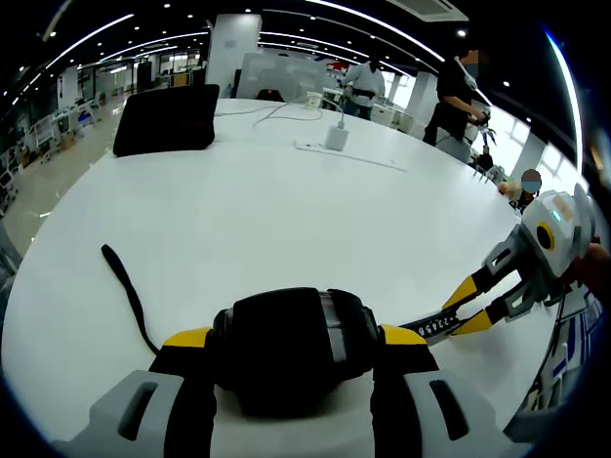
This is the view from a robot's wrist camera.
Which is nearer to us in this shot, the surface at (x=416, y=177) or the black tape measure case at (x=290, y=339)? the black tape measure case at (x=290, y=339)
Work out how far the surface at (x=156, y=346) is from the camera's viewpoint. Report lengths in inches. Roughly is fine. 4 in
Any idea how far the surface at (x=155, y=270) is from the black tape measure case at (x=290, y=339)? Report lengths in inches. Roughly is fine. 6 in
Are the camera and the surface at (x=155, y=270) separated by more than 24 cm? no
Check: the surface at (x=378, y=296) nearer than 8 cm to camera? no
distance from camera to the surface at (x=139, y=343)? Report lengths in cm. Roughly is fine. 10 cm
